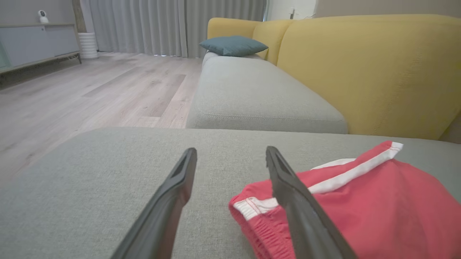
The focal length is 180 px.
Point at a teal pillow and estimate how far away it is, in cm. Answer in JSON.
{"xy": [232, 45], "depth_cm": 149.8}
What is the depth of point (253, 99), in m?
0.615
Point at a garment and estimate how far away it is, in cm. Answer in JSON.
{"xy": [360, 212], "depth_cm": 18.0}
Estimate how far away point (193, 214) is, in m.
0.206
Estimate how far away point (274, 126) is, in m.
0.564
